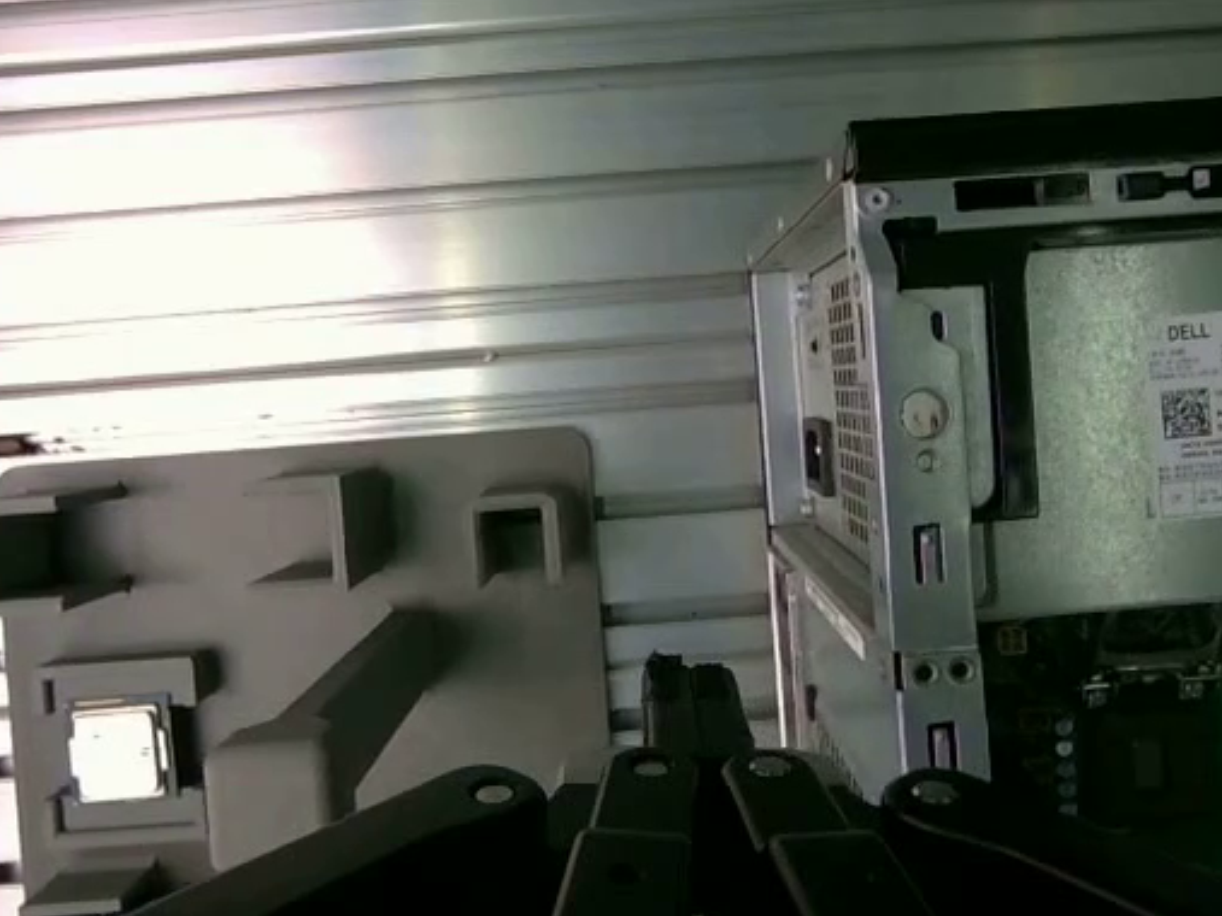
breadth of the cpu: 34mm
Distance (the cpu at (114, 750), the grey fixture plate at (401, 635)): 118mm
